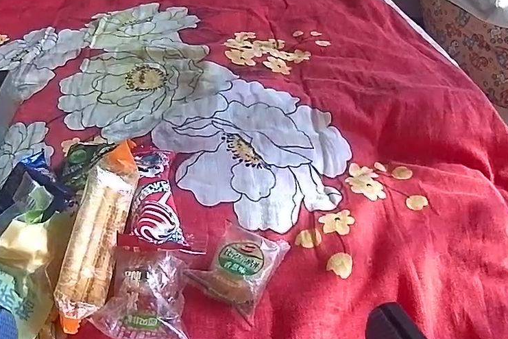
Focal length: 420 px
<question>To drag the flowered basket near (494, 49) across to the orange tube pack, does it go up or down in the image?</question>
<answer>down</answer>
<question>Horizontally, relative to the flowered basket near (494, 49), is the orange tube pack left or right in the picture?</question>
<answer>left</answer>
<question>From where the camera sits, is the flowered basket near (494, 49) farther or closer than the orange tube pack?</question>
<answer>farther</answer>
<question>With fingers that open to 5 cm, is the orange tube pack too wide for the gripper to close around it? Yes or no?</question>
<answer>no</answer>
